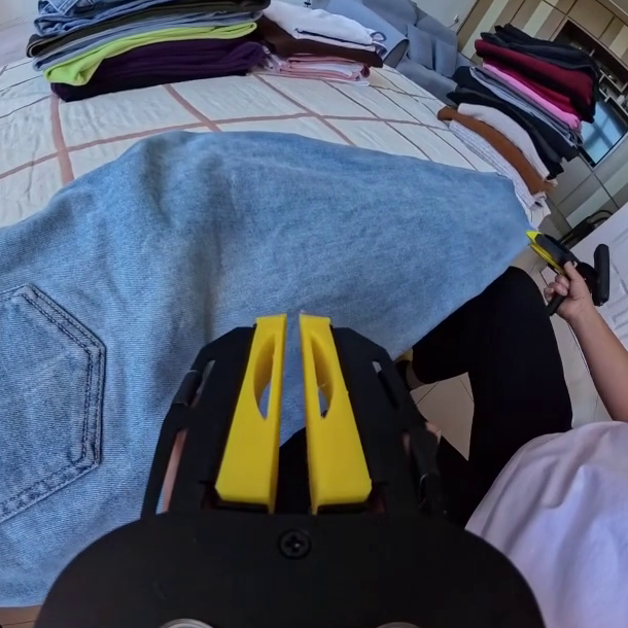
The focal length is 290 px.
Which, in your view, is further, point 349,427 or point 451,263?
point 451,263

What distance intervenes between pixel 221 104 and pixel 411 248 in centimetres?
39.3

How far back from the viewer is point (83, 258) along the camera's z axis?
0.557 feet

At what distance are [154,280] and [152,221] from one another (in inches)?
1.88

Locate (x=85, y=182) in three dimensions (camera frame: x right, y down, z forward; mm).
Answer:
(-195, -117, 185)

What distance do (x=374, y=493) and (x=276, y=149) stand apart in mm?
341

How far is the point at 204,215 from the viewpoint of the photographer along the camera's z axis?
22.1 centimetres

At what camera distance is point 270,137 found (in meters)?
0.303

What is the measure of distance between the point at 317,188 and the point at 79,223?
0.235 meters

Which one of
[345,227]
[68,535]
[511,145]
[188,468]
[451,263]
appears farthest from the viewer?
[511,145]

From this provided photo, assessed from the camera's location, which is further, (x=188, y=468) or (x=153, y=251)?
(x=153, y=251)

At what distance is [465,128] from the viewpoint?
0.756m

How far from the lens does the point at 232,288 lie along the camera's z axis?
22.6 cm

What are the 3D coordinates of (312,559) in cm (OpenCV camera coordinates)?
(0.1, 4.6, 4.3)

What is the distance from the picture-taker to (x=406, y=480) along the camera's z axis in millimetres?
63

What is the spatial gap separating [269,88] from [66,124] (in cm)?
40.1

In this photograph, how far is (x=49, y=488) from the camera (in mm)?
111

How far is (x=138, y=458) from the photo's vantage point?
150mm

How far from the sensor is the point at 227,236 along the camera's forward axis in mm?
237

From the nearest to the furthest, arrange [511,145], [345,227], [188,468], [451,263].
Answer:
[188,468] < [345,227] < [451,263] < [511,145]

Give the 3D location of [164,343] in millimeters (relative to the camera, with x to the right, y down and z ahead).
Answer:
(-101, 20, 177)

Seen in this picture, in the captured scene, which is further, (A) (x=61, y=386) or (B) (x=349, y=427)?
(A) (x=61, y=386)

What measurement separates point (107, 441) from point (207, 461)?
14.2cm
